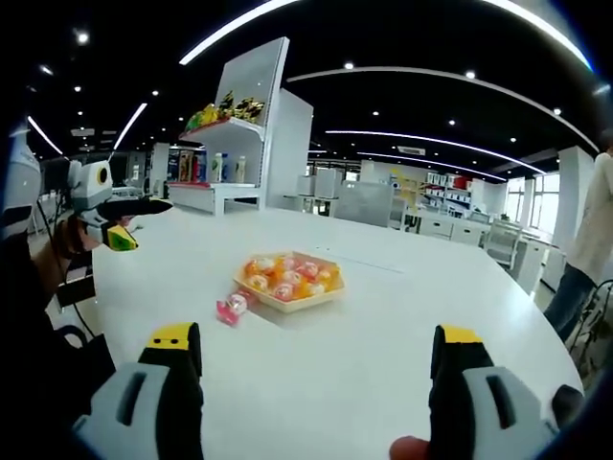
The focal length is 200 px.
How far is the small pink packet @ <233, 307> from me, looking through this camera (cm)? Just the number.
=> 26.6
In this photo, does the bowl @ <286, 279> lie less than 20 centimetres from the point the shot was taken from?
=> no
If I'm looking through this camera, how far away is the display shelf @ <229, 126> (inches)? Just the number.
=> 37.9
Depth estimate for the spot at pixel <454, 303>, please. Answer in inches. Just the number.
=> 13.4
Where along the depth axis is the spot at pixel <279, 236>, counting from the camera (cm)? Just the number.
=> 73.8
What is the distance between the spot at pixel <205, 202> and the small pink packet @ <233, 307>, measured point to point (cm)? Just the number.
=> 92.2
